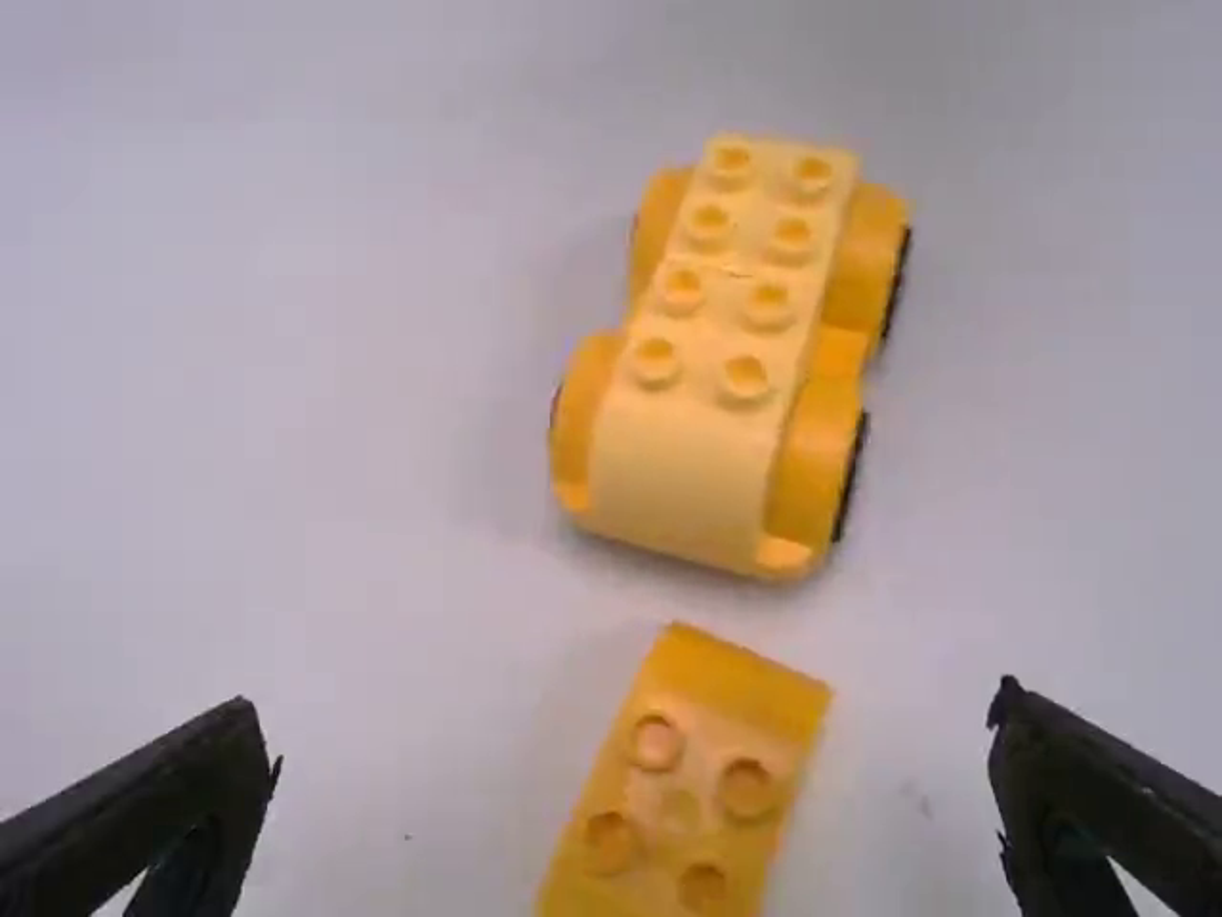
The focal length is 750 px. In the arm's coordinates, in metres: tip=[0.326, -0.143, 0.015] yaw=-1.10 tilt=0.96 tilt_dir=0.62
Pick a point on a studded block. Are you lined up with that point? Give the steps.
Studded block: at (682, 791)
Going straight down, the gripper lands at: (671, 765)
Gap right in the image ≈ 0.002 m
Gap up in the image ≈ -0.003 m
Image right, in the arm's axes = (cos(yaw), sin(yaw)) = (cos(-1.10), sin(-1.10)) = (0.454, -0.891)
Image up, in the arm's axes = (-sin(yaw), cos(yaw)) = (0.891, 0.454)
Move = gap right * image right + gap up * image up = 0.002 * (0.454, -0.891) + (-0.003) * (0.891, 0.454) = (-0.002, -0.003) m
Goal = tip + move = (0.326, -0.143) + (-0.002, -0.003) = (0.324, -0.146) m
Length of the move = sqrt((-0.002)^2 + (-0.003)^2) = 0.004 m
Lined up (within 0.02 m)? 0.004 < 0.02, so yes
